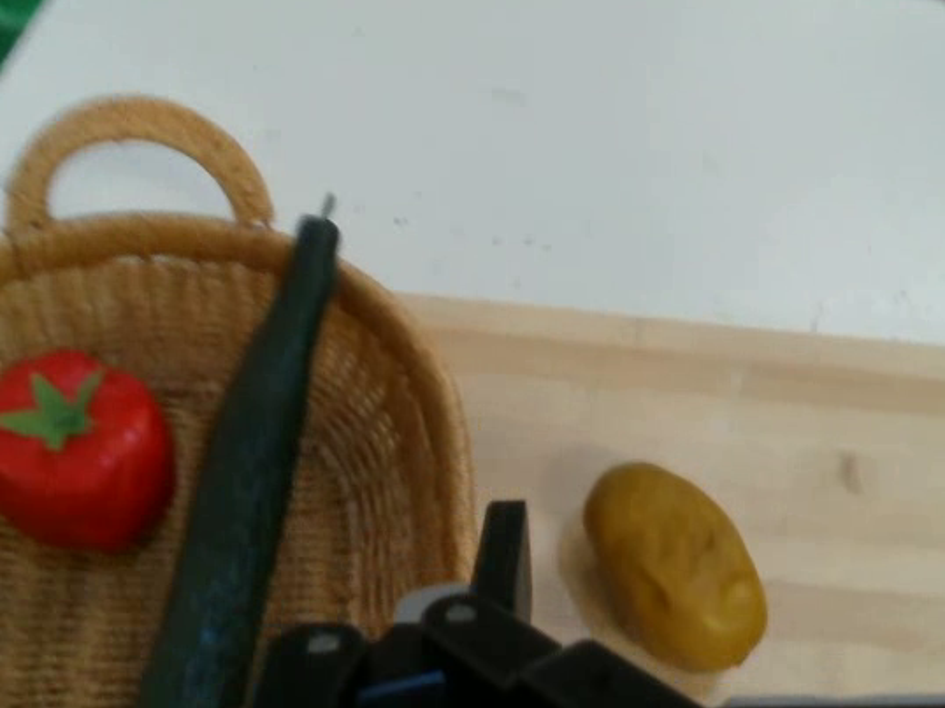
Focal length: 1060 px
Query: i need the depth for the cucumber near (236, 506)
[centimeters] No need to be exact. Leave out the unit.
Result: 39
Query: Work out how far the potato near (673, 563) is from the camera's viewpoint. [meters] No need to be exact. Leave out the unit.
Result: 0.41
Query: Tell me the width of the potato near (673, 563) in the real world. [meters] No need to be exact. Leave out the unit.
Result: 0.06
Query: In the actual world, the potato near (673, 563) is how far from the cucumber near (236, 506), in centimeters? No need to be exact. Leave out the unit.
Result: 16
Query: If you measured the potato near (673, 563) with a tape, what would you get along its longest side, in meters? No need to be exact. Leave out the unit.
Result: 0.09
